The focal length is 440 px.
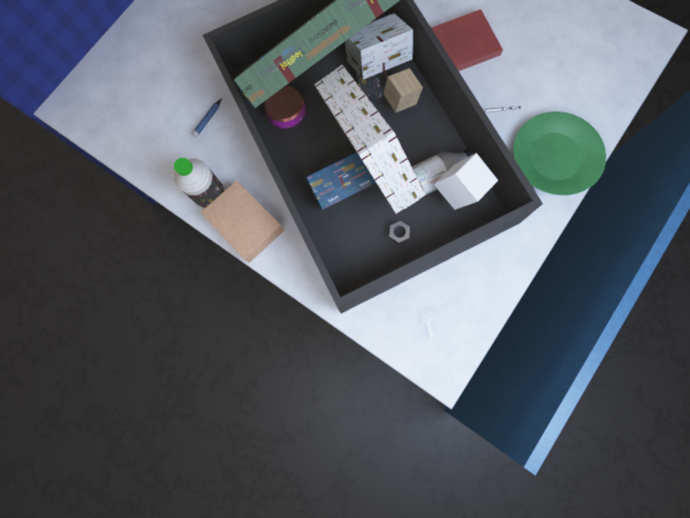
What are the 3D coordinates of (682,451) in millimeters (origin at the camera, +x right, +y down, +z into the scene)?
(1014, 579, 1333)

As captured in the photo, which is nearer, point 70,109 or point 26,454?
point 70,109

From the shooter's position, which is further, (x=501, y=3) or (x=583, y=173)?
(x=501, y=3)

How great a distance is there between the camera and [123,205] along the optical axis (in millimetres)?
1580

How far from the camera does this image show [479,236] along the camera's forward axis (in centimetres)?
76.9

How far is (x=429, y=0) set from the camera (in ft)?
3.302

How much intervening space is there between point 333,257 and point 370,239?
0.083 meters

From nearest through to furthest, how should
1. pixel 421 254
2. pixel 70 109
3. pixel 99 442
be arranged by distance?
1. pixel 421 254
2. pixel 70 109
3. pixel 99 442

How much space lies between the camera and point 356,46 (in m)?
0.869

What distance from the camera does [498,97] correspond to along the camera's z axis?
0.948 metres

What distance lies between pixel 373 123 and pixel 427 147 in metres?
0.272

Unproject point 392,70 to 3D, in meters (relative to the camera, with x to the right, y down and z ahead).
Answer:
(0.105, -0.412, 0.970)

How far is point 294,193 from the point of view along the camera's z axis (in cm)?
91.9

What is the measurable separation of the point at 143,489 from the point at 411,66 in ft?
4.689

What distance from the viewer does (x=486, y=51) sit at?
0.950 m

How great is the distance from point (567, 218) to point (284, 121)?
60.8 centimetres

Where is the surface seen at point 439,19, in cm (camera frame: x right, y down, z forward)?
(21.2, -53.6, 99.5)

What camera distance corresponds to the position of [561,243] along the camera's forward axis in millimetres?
1320

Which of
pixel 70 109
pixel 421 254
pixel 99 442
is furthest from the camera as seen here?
pixel 99 442

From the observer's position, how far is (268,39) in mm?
947

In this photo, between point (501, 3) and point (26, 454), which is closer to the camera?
point (501, 3)

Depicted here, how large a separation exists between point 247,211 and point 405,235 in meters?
0.314

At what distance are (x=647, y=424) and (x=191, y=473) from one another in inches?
55.42
